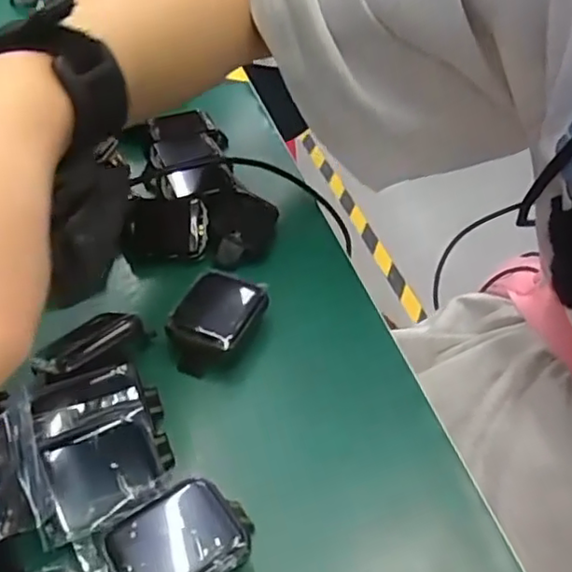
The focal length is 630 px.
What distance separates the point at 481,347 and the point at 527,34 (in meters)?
0.22

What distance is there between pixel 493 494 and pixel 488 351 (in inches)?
3.82

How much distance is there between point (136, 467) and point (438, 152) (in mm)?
237

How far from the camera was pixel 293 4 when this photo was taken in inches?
11.77

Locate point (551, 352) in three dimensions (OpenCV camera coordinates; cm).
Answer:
(17.4, 4.3, 40.9)

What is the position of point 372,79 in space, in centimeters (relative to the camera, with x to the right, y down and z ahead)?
(4.3, -10.3, 30.9)

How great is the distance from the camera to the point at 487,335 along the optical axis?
0.44 metres

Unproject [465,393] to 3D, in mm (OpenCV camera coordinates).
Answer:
(120, 72, 419)

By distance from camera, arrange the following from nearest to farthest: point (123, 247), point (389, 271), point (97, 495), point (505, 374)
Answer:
point (97, 495), point (123, 247), point (505, 374), point (389, 271)

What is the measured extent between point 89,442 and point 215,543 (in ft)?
0.19

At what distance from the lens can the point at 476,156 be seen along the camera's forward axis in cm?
37.3

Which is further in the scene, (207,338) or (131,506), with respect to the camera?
(207,338)

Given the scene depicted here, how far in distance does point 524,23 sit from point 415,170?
116 mm

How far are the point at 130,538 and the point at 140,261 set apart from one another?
0.506ft

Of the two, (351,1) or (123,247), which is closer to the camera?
(351,1)

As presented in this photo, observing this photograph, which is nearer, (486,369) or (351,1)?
(351,1)

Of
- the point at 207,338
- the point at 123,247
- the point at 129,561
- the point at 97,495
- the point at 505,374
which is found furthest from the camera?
the point at 505,374

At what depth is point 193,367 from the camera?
0.28 meters

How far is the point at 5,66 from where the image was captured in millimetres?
192

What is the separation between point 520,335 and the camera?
0.43m

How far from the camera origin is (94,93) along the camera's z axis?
0.678 feet

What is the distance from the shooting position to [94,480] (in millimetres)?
220

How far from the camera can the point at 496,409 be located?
1.331 feet
